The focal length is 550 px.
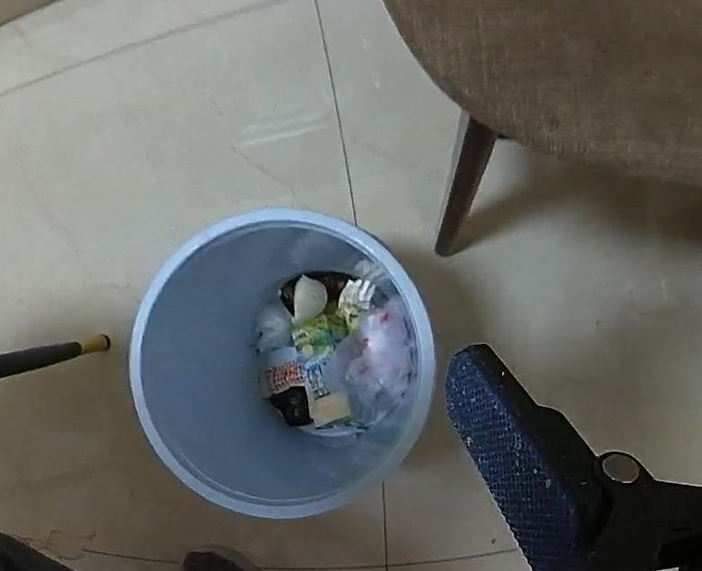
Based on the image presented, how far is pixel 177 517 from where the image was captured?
699mm

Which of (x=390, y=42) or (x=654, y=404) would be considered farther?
(x=390, y=42)

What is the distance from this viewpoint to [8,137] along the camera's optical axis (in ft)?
2.62

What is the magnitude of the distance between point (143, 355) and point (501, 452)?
0.41 m

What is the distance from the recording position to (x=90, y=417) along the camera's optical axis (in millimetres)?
731

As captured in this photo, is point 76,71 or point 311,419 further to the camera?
point 76,71

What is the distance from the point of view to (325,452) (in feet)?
2.01

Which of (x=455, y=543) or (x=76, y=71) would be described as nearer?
(x=455, y=543)

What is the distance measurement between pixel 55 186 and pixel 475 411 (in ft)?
2.77

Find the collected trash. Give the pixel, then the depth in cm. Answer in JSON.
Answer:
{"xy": [333, 351], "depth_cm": 64.8}

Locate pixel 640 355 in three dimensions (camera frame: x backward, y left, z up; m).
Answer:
(-0.650, -0.382, -0.102)

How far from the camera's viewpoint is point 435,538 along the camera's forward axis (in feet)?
2.16

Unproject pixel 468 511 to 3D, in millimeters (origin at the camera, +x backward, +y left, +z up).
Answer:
(-658, -161, -286)

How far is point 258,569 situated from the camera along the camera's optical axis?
2.221 feet

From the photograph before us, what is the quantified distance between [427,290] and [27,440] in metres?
0.64

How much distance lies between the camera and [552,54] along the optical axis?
245mm

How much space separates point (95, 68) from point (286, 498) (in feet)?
2.41

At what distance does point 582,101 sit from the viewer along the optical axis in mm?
241
